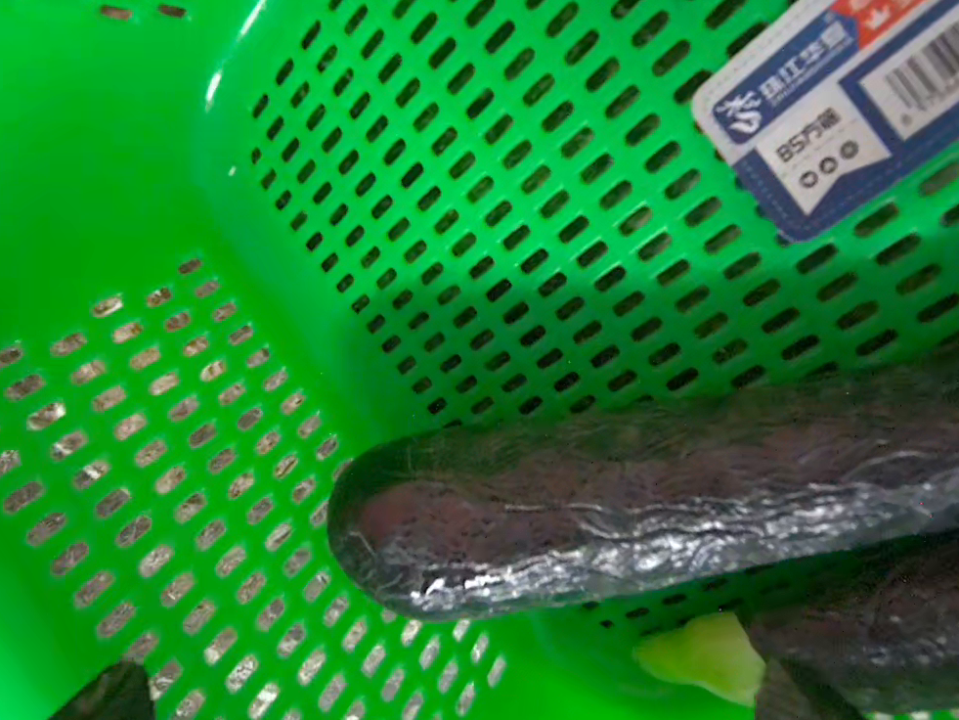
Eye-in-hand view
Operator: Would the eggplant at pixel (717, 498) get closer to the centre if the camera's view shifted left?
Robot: no
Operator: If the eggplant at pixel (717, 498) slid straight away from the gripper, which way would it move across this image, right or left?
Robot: right
